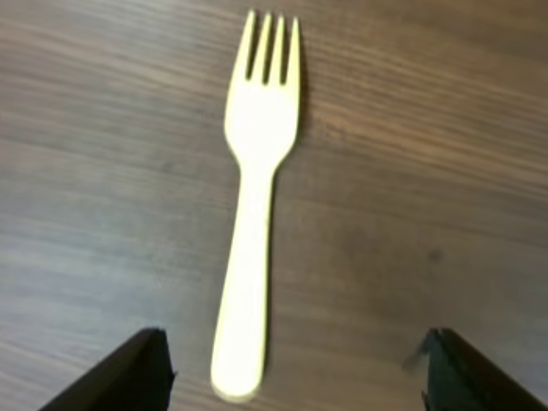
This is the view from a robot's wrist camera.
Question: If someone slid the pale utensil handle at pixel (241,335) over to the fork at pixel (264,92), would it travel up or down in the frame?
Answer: up

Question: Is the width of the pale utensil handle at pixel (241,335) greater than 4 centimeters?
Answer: no

